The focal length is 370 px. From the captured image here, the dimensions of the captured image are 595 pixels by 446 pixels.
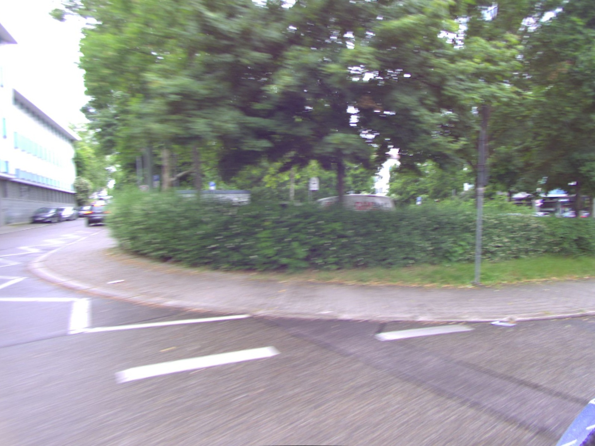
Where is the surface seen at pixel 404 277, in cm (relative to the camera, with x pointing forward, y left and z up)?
(802, -233, -114)

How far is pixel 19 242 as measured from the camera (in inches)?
626

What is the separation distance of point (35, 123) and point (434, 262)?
46.8m

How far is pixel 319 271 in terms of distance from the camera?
8343 mm

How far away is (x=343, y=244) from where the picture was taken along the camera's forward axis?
27.7ft

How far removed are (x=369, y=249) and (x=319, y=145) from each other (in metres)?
2.92

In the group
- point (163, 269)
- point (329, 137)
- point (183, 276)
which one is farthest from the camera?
point (163, 269)

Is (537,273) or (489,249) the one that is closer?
(537,273)

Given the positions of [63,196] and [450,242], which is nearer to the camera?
[450,242]

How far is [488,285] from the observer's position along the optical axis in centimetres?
784

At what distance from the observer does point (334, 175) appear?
115 ft

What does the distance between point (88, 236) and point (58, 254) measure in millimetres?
6628

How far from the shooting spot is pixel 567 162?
36.6 ft

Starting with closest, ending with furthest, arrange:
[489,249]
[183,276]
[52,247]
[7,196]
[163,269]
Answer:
[183,276], [163,269], [489,249], [52,247], [7,196]

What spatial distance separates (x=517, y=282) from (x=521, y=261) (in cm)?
161

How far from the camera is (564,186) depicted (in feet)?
46.3

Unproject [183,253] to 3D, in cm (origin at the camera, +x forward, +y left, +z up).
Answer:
(863, 264, -67)

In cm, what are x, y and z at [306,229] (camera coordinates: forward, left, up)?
(806, -21, -15)

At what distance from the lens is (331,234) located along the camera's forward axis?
27.1ft

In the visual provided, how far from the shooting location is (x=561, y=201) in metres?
45.4

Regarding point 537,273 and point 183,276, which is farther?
point 537,273

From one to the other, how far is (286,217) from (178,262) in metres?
3.04

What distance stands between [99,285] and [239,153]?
143 inches
